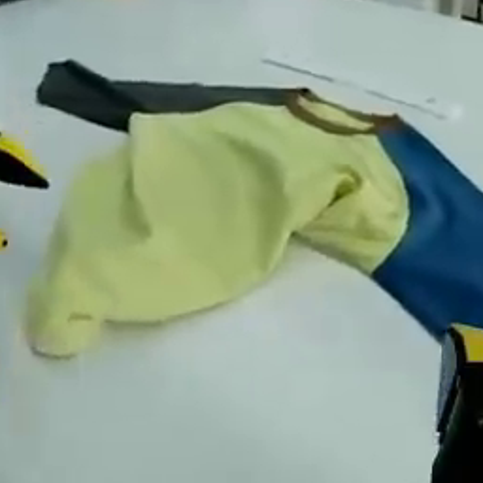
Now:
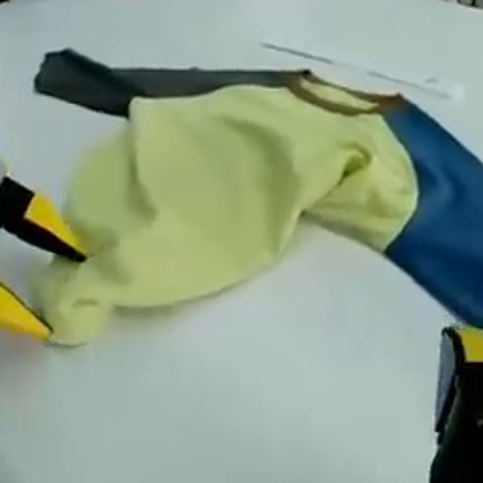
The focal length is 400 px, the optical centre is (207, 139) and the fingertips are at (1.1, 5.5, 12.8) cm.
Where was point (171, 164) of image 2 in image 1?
[167, 179]
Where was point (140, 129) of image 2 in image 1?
[138, 144]
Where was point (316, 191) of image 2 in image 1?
[306, 213]
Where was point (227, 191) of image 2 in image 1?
[220, 209]
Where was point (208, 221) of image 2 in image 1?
[201, 239]
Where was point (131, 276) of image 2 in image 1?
[123, 291]
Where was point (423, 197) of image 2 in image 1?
[413, 220]
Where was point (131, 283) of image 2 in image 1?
[123, 299]
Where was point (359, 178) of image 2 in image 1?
[349, 201]
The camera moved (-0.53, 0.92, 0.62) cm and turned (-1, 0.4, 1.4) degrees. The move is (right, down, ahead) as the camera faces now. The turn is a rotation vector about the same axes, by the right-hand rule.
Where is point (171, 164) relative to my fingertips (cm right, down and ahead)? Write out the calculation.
In image 1: (167, 179)
Lens distortion: small
With the camera's turn undone = (167, 179) rotated by (1, -0.4, -1.4) degrees = (165, 173)
Shift in y = 173 - 164 = 9 px, too small to triangulate
Depth: about 30.5 cm
Right of the camera = (x - centre x) * depth / focal length = (171 - 207) * 30.5 / 400 = -2.7 cm
Down from the camera = (y - centre y) * depth / focal length = (164 - 139) * 30.5 / 400 = 1.9 cm
Offset = (right, down, depth) - fingertips = (-2.7, 1.9, 30.5) - (1.1, 5.5, 12.8) = (-3.8, -3.6, 17.7) cm
If I closed now, would that point be between the fingertips? no
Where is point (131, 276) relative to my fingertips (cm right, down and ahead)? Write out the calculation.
In image 1: (123, 291)
Lens distortion: too large to triangulate
Depth: about 20.5 cm
Right of the camera: about -4.1 cm
Down from the camera: about 7.4 cm
Offset = (right, down, depth) - fingertips = (-4.1, 7.4, 20.5) - (1.1, 5.5, 12.8) = (-5.2, 1.9, 7.7) cm
If I closed now, would that point be between the fingertips? no
